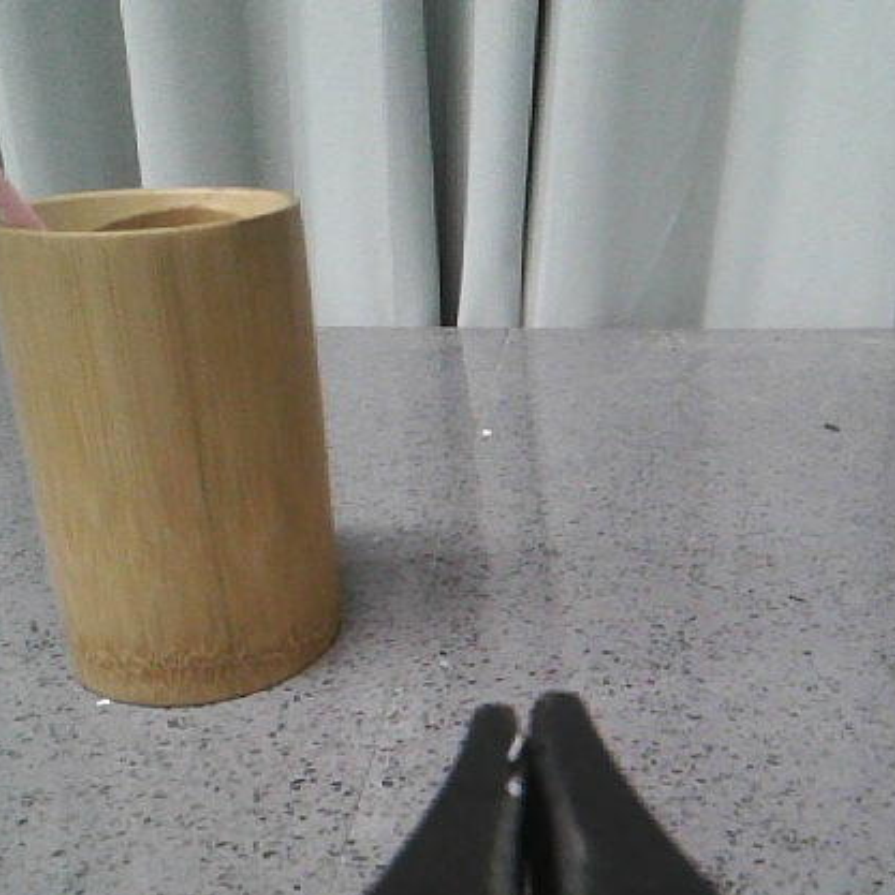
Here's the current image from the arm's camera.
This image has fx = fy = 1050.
Prompt: open gripper how much for the cup at [153, 316]? Answer in a sentence.
Response: I'd put it at 3 in.

Prompt: How much distance separates the camera from the cup at [153, 316]? Tell me briefly.
Response: About 10 in.

Prompt: wondering how long the cup at [153, 316] is
Tell me briefly.
Response: 6 in, roughly.

